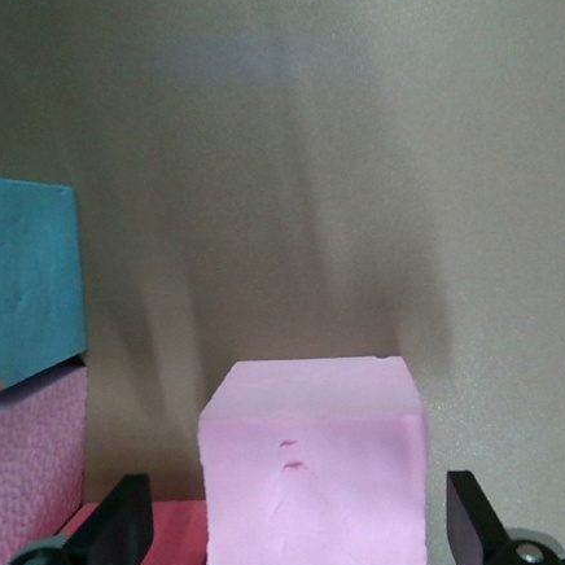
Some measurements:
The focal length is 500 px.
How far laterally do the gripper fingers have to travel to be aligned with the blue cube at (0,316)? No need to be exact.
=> About 9 cm left.
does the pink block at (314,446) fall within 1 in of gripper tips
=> no
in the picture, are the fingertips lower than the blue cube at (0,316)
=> Yes.
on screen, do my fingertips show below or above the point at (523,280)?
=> The fingertips appear below the point at (523,280) in the photo.
